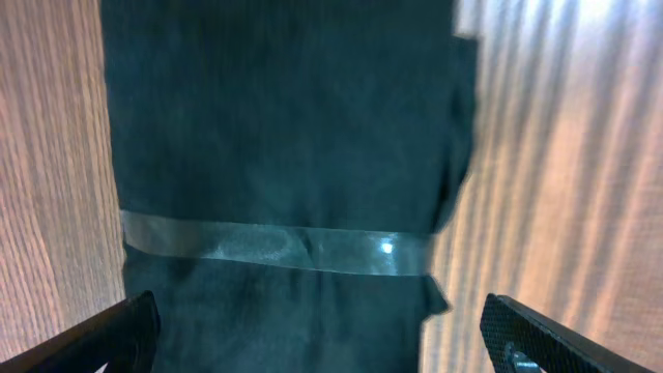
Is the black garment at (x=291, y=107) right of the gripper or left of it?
left

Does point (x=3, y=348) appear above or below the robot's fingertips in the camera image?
below

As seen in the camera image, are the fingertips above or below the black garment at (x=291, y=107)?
below

